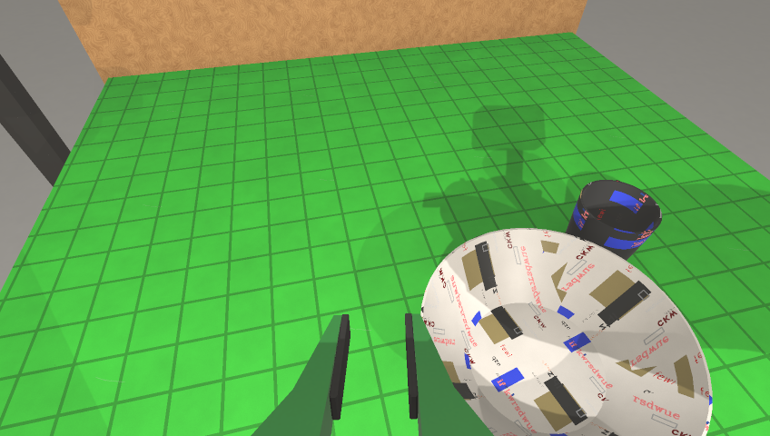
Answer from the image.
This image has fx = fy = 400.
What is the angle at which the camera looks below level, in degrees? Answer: 47
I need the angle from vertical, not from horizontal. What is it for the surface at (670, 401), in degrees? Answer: 38
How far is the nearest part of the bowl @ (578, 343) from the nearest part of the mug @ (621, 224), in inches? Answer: 0.3
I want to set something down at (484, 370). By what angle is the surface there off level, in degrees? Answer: 0
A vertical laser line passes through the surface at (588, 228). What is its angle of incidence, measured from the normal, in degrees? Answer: 86
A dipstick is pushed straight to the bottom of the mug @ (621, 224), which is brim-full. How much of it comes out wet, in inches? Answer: 3.1
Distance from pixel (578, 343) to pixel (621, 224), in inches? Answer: 5.9
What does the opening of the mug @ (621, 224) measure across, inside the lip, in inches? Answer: 2.8
